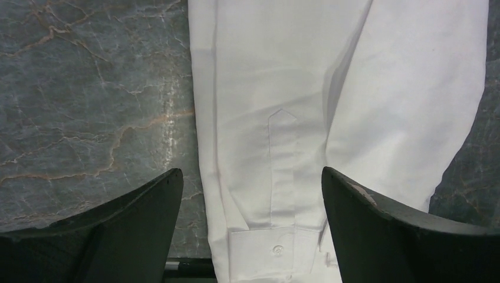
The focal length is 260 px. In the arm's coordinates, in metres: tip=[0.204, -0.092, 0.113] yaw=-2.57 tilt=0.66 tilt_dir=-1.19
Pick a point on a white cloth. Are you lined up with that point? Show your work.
White cloth: at (339, 82)
Going straight down, the gripper lands at: (237, 138)
Error right in the image ≈ 0.100 m
Error up in the image ≈ 0.051 m
Image right, in the arm's axes = (cos(yaw), sin(yaw)) = (cos(-2.57), sin(-2.57)) = (-0.841, -0.541)
Image up, in the arm's axes = (-sin(yaw), cos(yaw)) = (0.541, -0.841)
Move = error right × image right + error up × image up = 0.100 × (-0.841, -0.541) + 0.051 × (0.541, -0.841) = (-0.057, -0.097) m
New position = tip + move = (0.204, -0.092) + (-0.057, -0.097) = (0.147, -0.189) m
Distance to move = √((-0.057)² + (-0.097)²) = 0.113 m
Lined up (within 0.02 m)? 0.113 ≥ 0.02, so no
